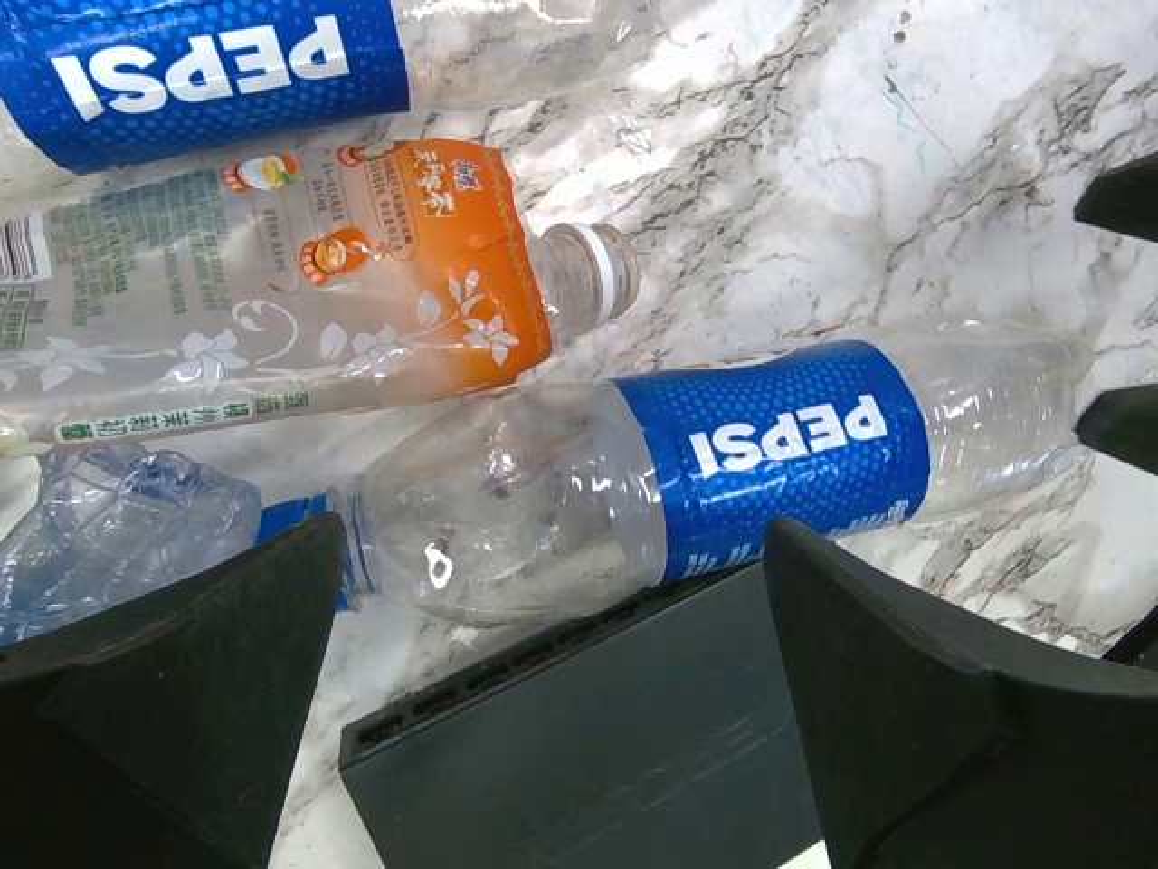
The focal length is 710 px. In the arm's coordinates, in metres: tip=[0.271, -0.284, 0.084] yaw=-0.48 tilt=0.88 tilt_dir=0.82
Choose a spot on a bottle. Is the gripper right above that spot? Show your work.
Bottle: pixel (545, 502)
Where the gripper would land: (534, 522)
Offset right in the picture ≈ 0.002 m
Offset up in the picture ≈ 0.005 m
Picture right, in the arm's axes = (cos(yaw), sin(yaw)) = (cos(-0.48), sin(-0.48)) = (0.887, -0.462)
Picture up, in the arm's axes = (-sin(yaw), cos(yaw)) = (0.462, 0.887)
Move = offset right × picture right + offset up × picture up = 0.002 × (0.887, -0.462) + 0.005 × (0.462, 0.887) = (0.004, 0.004) m
Target = tip + move = (0.271, -0.284) + (0.004, 0.004) = (0.275, -0.280) m
Length of the move = √(0.004² + 0.004²) = 0.006 m
Lined up (within 0.02 m)? 0.006 < 0.02, so yes
